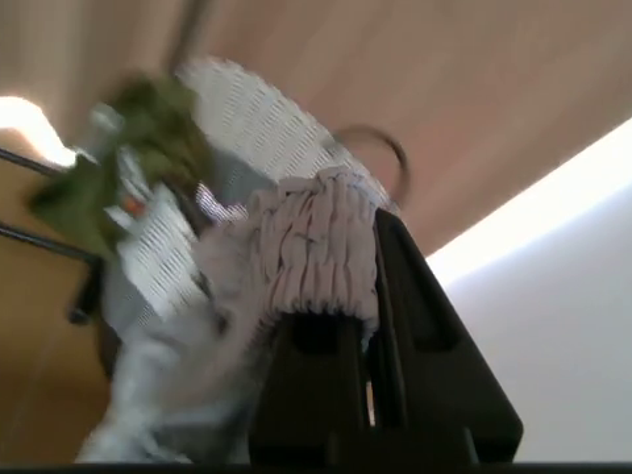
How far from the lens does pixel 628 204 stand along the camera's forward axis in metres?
0.764

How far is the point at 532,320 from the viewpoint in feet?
2.787

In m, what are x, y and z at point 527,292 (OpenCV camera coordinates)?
(0.442, 0.117, 0.879)

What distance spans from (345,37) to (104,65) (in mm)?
470

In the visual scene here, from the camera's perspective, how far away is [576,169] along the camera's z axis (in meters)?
0.864

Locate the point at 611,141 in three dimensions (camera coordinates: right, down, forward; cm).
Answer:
(58.3, -18.8, 82.0)

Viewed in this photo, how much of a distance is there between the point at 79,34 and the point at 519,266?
0.988 meters

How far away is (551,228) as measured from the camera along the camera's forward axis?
2.879 ft

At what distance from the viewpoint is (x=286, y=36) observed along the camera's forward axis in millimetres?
787

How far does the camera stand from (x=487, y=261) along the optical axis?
0.989 meters

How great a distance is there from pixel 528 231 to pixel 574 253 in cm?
11.8

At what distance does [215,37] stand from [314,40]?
0.182 m

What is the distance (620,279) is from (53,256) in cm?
100.9

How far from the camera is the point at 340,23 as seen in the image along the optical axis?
30.29 inches

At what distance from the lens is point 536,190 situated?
931 mm

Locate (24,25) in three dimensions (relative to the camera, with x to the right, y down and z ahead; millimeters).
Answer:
(-510, -370, 748)

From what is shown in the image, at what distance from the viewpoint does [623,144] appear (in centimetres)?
79.7

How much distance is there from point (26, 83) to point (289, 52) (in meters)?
0.521
